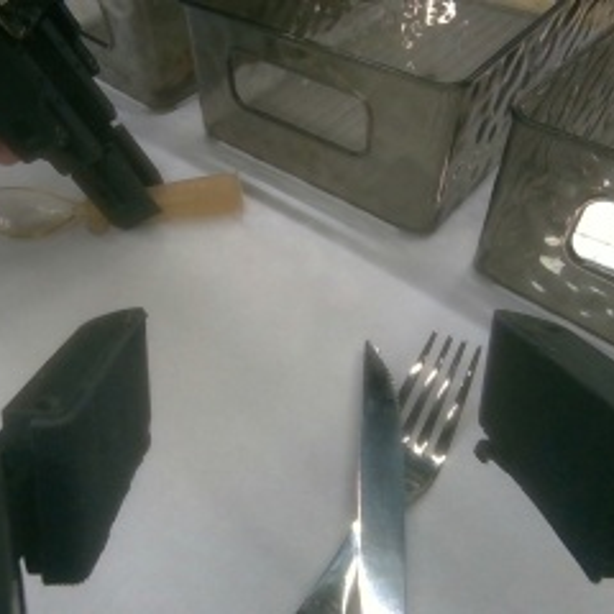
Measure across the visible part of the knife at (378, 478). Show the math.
Actual size ≈ 1.4 cm
Edges: (359, 478), (402, 478)
Size in pixels = 402 − 359 = 43 px
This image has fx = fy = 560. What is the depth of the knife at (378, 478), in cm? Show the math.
Depth = focal length × actual size / size in pixels = 560 × 1.4 / 43 = 18.2 cm
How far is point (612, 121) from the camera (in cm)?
29.3
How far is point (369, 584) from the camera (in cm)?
16.0
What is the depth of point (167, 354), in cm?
22.6
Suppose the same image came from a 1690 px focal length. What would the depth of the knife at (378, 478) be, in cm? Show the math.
Depth = focal length × actual size / size in pixels = 1690 × 1.4 / 43 = 55.0 cm
